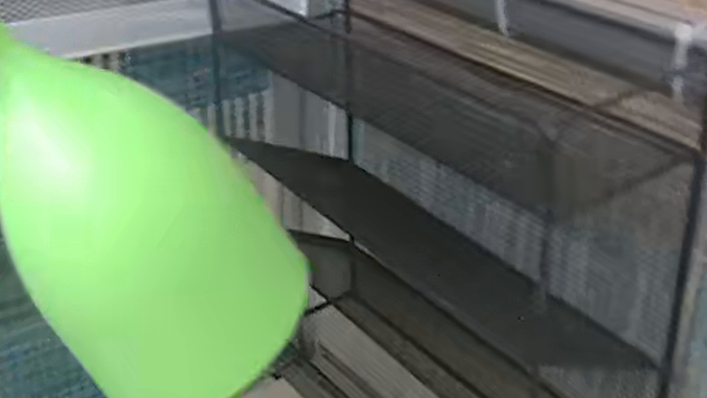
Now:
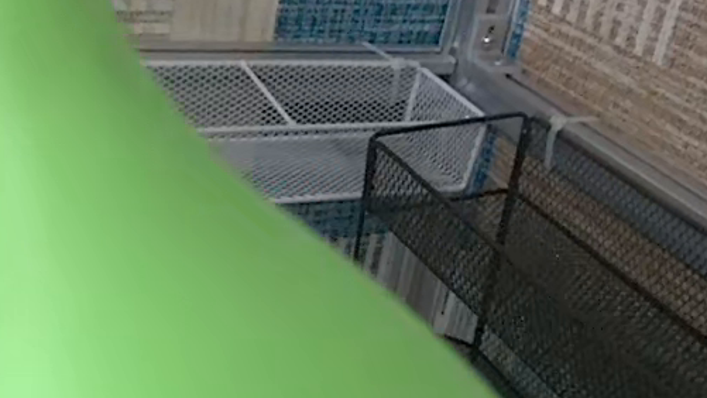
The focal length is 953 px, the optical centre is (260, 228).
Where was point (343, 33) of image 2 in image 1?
out of view
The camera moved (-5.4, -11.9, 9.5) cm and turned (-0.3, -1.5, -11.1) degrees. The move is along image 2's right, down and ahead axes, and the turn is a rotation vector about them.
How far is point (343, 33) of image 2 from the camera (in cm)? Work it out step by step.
Same point in image 1: out of view, so can't triangulate
Depth by eye ≈ 66.1 cm
